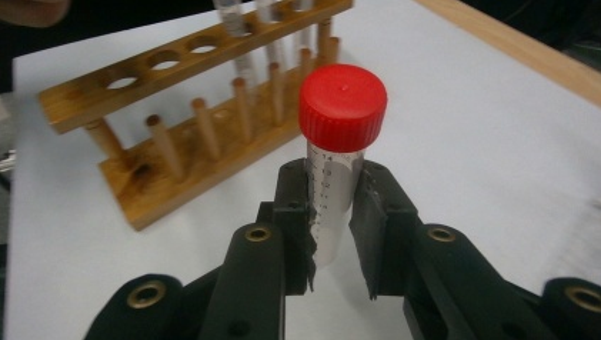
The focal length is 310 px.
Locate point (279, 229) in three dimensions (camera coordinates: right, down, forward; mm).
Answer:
(-5, 14, 73)

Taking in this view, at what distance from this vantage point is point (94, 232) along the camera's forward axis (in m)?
0.221

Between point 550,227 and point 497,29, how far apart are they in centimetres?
33.4

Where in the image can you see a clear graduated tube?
(327, 206)

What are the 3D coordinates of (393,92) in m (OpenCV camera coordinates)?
(0.095, -0.079, 0.317)

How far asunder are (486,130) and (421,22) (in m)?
0.202

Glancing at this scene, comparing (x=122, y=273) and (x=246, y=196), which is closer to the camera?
(x=122, y=273)

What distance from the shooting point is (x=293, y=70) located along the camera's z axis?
0.313 m

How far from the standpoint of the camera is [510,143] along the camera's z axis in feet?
0.891

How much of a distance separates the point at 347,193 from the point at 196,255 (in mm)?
155

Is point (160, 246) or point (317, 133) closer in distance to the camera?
point (317, 133)

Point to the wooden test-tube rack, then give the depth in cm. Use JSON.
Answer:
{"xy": [176, 127], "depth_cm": 26.6}

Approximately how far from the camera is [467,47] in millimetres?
366

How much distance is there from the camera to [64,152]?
268mm

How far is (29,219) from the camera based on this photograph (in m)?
0.227

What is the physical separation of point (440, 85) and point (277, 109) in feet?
0.607

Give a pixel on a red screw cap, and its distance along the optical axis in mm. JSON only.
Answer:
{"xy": [341, 107], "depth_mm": 67}

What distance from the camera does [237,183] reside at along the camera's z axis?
0.247m

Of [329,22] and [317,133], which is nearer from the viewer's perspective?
[317,133]

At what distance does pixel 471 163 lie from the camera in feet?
0.845
